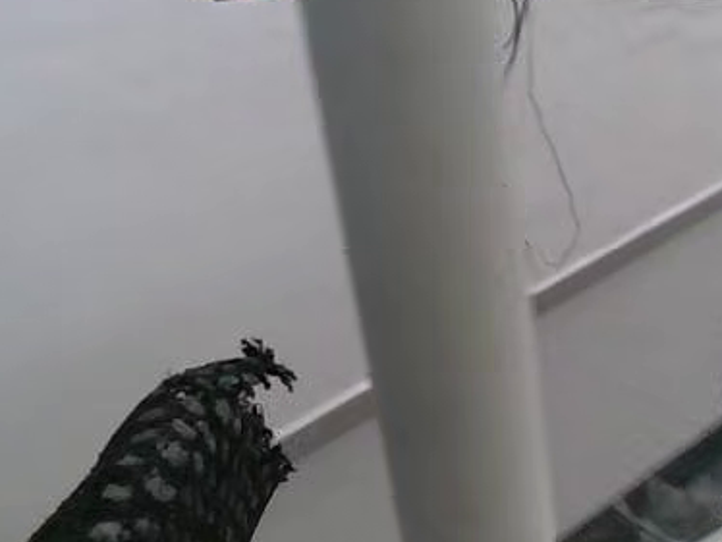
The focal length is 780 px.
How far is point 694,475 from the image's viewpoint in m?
0.301

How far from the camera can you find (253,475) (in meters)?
0.089

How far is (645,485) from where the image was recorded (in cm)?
30.2

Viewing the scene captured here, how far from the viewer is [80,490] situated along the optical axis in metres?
0.073
